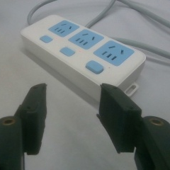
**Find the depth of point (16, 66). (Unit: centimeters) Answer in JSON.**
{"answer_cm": 20.9}

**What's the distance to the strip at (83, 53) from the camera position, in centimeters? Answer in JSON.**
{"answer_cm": 18.2}

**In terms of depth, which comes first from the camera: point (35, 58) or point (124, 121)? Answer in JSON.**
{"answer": "point (124, 121)"}

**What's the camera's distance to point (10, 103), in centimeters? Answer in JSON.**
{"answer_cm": 17.0}

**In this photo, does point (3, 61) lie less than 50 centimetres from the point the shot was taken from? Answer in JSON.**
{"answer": true}

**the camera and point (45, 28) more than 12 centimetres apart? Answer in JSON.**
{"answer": true}

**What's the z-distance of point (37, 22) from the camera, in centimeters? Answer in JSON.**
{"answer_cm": 23.1}

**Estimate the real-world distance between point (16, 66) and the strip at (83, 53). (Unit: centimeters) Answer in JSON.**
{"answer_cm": 10.0}

